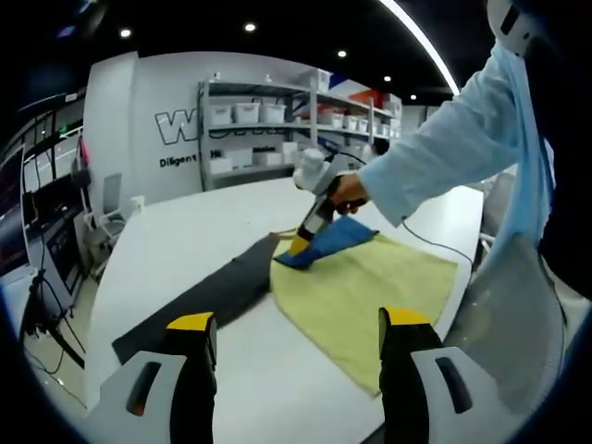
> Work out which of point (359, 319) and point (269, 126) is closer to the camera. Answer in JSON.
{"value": "point (359, 319)"}
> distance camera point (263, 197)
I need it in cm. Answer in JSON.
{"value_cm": 88.6}
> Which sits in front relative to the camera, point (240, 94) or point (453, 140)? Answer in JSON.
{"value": "point (453, 140)"}
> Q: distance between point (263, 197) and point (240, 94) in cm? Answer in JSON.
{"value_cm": 231.4}
